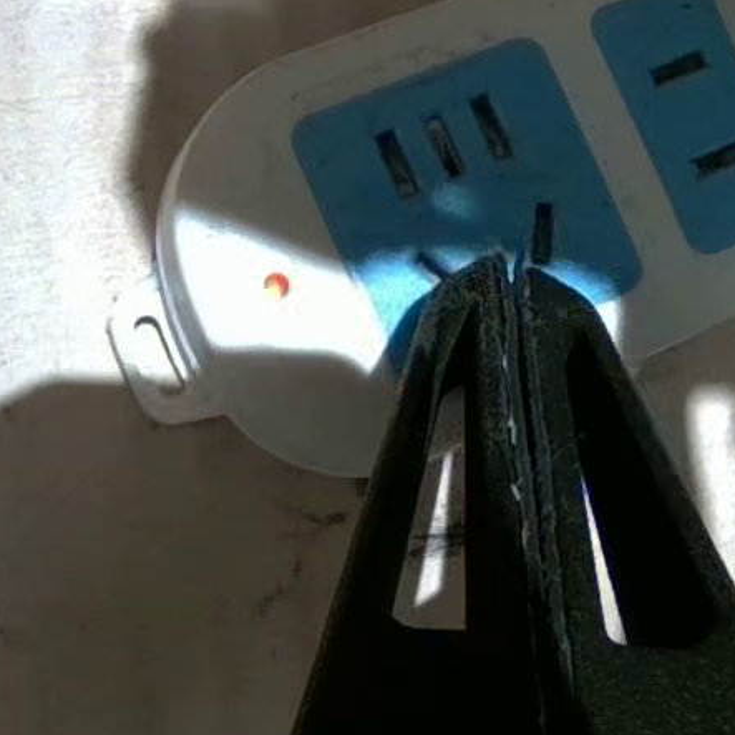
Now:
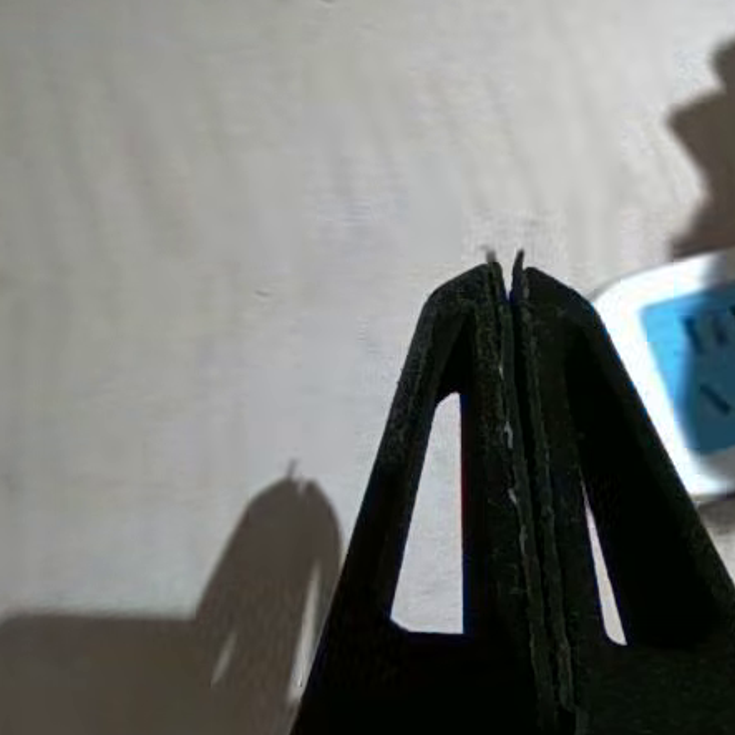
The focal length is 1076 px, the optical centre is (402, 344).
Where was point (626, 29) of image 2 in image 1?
out of view
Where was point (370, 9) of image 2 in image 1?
out of view
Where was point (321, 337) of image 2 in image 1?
out of view
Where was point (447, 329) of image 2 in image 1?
on the gripper
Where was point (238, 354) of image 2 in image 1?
out of view
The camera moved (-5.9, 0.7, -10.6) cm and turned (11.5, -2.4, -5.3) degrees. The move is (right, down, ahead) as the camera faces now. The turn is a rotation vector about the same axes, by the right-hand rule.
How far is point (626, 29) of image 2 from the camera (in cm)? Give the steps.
Match in image 1: out of view, so can't triangulate
Estimated depth ≈ 29.7 cm
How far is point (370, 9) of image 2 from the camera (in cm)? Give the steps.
Match in image 1: out of view, so can't triangulate
Estimated depth ≈ 28.3 cm
